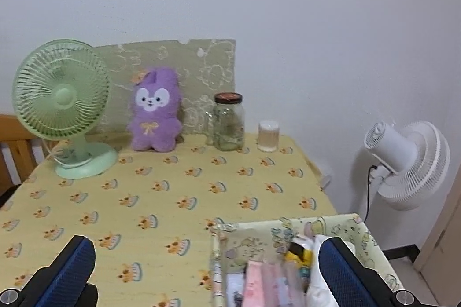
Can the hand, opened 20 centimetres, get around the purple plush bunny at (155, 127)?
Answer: yes
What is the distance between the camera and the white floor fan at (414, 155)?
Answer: 61.8 centimetres
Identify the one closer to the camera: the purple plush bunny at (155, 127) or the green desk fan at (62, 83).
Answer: the green desk fan
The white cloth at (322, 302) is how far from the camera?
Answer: 22.5 centimetres
